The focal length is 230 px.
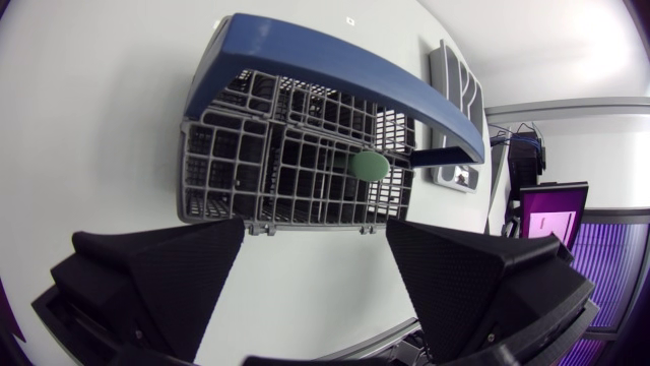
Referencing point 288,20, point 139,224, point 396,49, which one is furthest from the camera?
point 396,49

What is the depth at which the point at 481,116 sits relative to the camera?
0.58 m

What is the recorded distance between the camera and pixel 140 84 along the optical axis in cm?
19.5

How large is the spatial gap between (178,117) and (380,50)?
1.217 ft

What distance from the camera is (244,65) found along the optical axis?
0.06m

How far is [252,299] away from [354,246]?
178 mm

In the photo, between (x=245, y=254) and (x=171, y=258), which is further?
(x=245, y=254)

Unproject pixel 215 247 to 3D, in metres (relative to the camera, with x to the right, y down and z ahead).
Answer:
(-0.041, 0.033, 0.084)

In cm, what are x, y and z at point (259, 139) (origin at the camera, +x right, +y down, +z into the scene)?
(-3.8, -1.8, 15.3)

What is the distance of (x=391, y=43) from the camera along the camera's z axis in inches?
16.46

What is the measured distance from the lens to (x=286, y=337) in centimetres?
28.2

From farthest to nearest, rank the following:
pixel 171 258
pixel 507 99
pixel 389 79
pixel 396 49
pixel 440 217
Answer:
pixel 507 99, pixel 440 217, pixel 396 49, pixel 389 79, pixel 171 258

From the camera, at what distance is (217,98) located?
13.6 cm

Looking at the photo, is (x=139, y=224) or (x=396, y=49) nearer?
(x=139, y=224)

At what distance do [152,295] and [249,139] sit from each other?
0.12 metres

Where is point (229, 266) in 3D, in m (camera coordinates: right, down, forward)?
(-0.041, 0.048, 0.096)

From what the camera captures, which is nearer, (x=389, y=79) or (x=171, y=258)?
(x=171, y=258)

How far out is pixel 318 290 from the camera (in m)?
0.31

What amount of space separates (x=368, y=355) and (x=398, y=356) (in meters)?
0.09

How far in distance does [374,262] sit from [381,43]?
16.45 inches

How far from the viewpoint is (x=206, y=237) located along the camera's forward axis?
7.7cm

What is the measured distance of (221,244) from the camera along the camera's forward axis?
0.09 meters

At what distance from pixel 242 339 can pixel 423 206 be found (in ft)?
1.39
